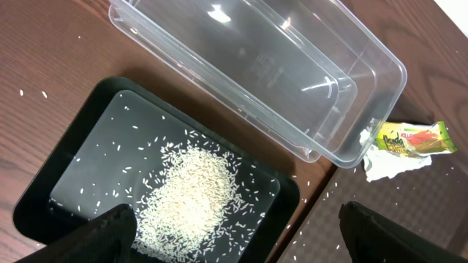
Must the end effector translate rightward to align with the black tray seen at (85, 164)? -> no
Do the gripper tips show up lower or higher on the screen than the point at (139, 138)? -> lower
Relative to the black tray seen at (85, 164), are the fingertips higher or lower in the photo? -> lower
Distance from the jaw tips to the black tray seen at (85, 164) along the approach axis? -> 156 millimetres
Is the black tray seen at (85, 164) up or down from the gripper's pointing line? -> down
